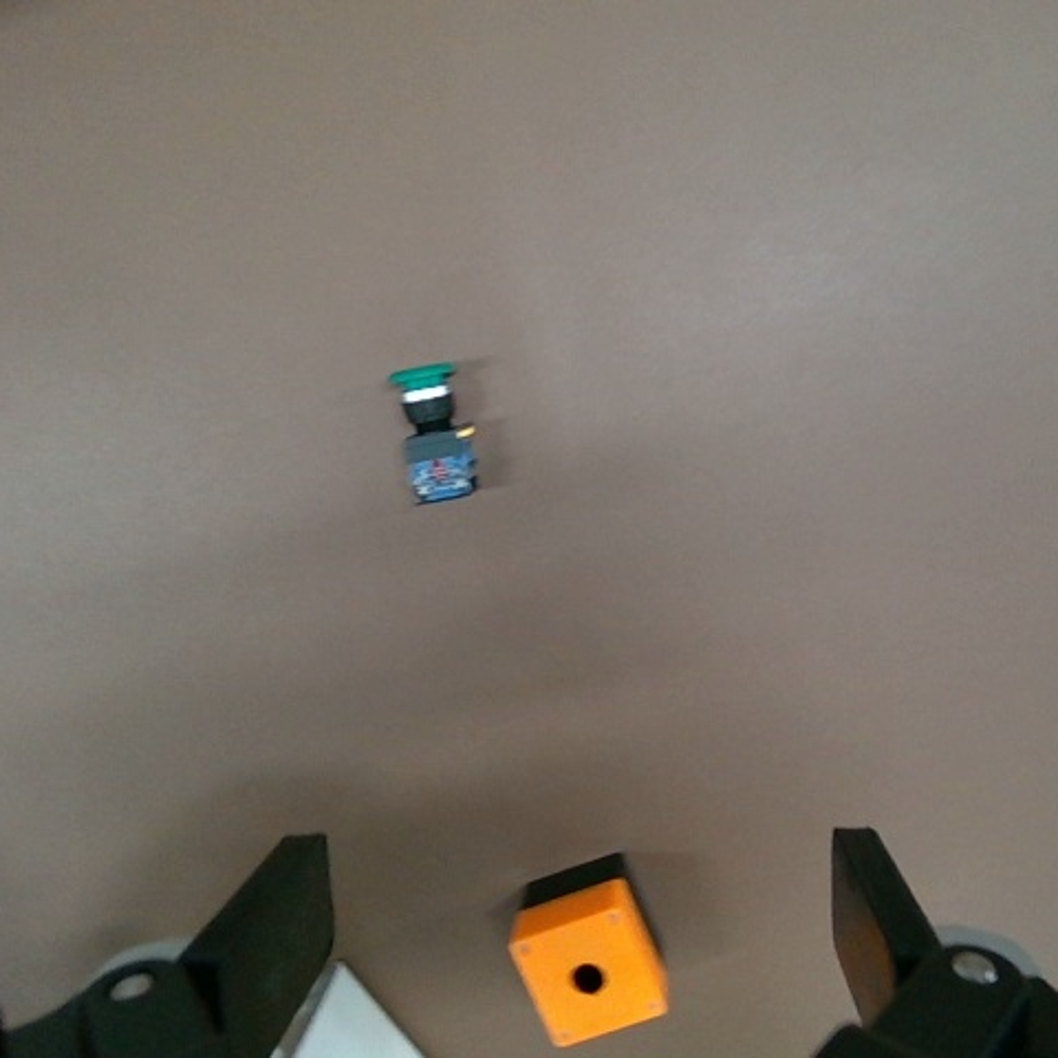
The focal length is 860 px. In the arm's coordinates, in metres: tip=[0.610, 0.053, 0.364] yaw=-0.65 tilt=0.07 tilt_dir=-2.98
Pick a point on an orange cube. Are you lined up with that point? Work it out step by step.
Orange cube: pixel (585, 955)
Going straight down, the gripper lands at: (644, 528)
Offset right in the picture: about -0.036 m
Offset up in the picture: about -0.251 m
Picture right, in the arm's axes = (cos(yaw), sin(yaw)) = (cos(-0.65), sin(-0.65)) = (0.796, -0.605)
Picture up, in the arm's axes = (-sin(yaw), cos(yaw)) = (0.605, 0.796)
Move = offset right * picture right + offset up * picture up = -0.036 * (0.796, -0.605) + (-0.251) * (0.605, 0.796) = (-0.181, -0.178) m
New position = tip + move = (0.610, 0.053) + (-0.181, -0.178) = (0.429, -0.125) m
Length of the move = sqrt((-0.181)^2 + (-0.178)^2) = 0.254 m
Lined up (within 0.02 m)? 0.254 >= 0.02, so no
